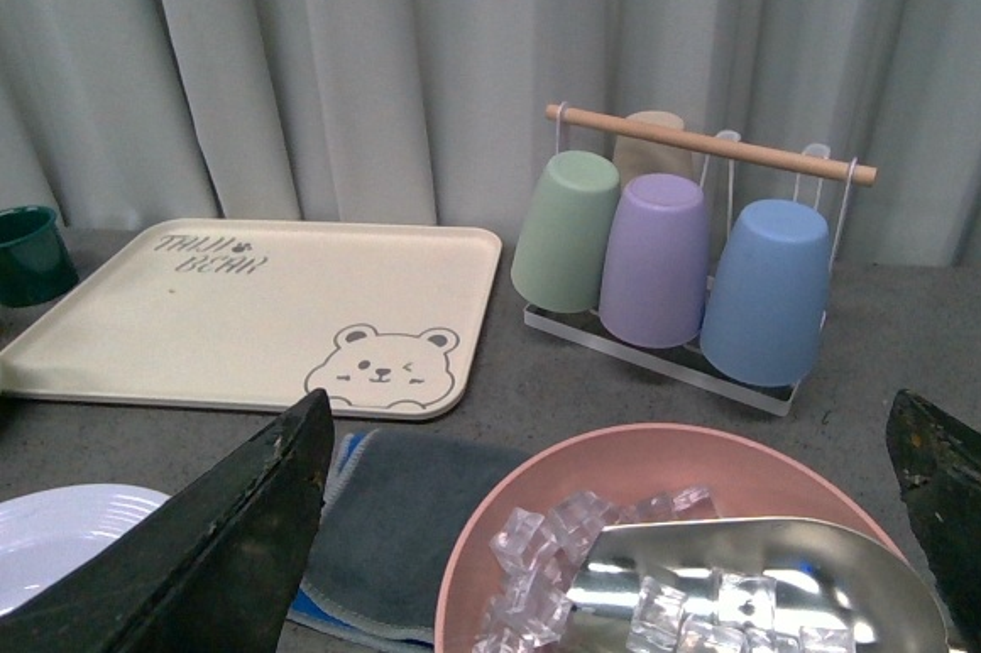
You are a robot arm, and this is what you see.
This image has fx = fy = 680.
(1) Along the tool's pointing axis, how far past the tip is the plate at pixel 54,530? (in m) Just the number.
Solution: 0.179
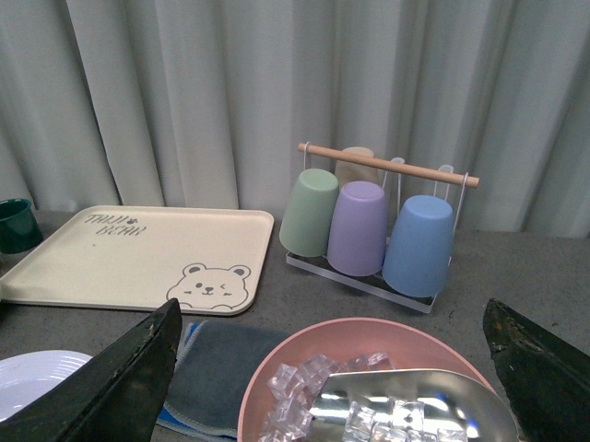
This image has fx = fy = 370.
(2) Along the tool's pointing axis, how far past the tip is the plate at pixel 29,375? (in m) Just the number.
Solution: 0.178
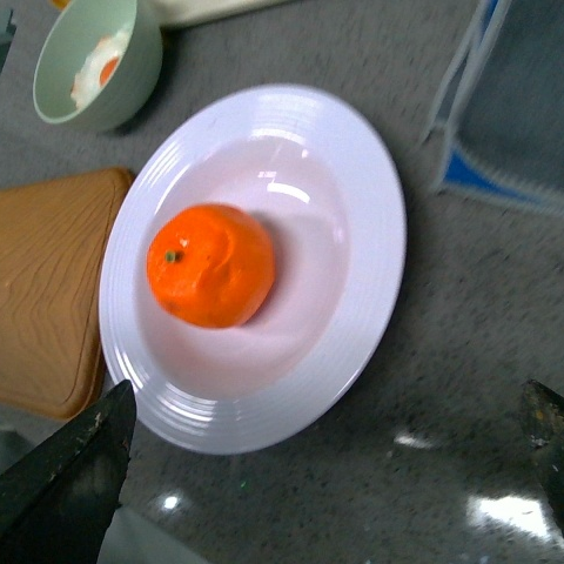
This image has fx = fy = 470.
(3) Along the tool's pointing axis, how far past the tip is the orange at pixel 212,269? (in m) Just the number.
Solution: 0.142
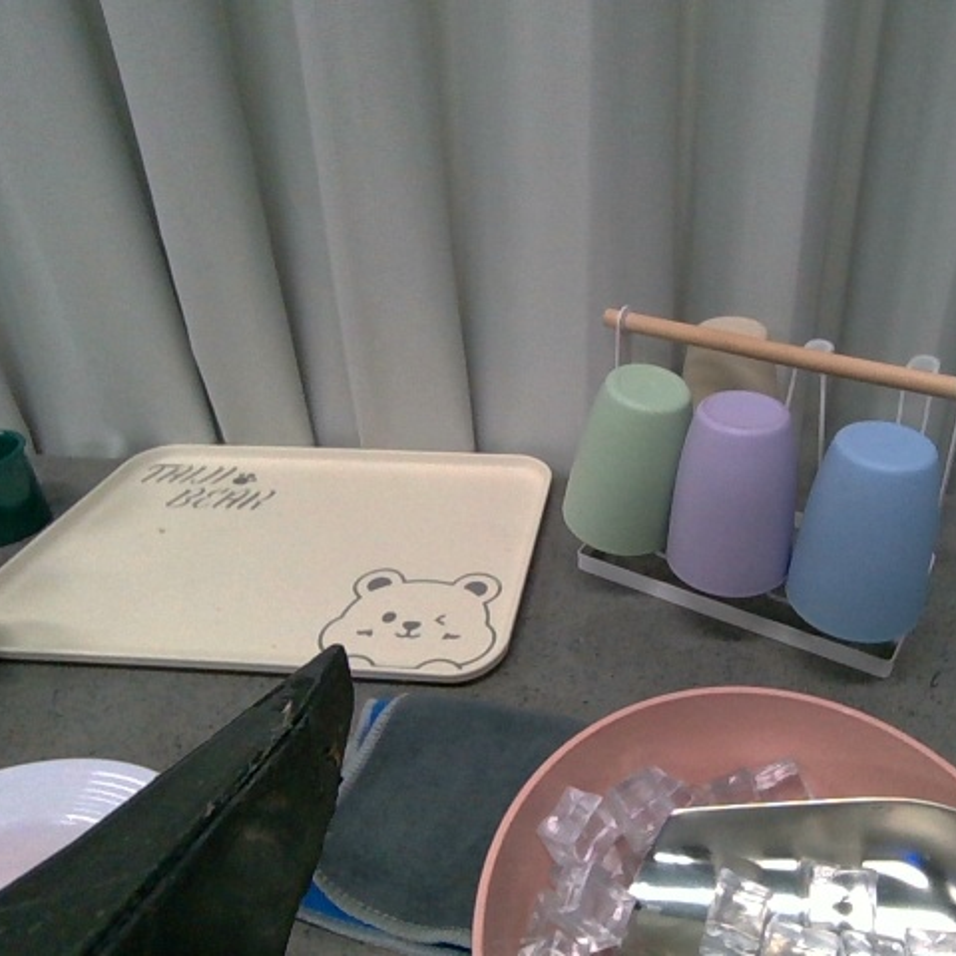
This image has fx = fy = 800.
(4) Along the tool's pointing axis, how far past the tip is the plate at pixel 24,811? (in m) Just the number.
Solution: 0.176
